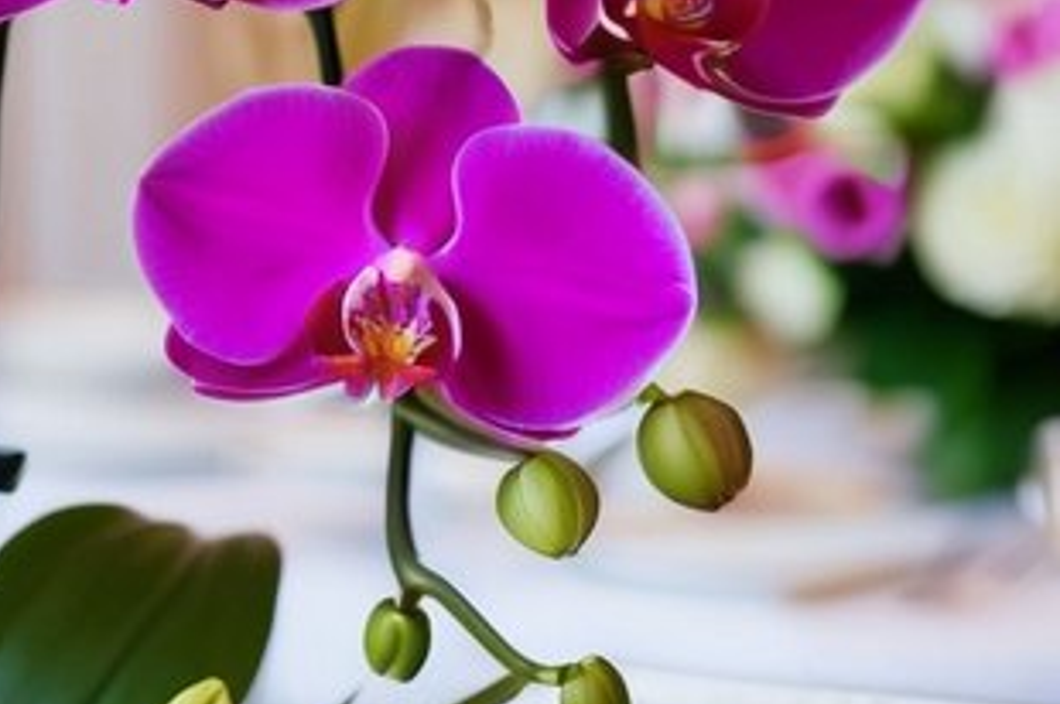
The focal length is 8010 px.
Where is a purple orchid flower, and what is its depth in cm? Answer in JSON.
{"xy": [408, 251], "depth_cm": 168.3}
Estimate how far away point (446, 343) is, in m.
1.674
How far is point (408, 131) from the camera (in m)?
1.683
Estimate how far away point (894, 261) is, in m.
3.698
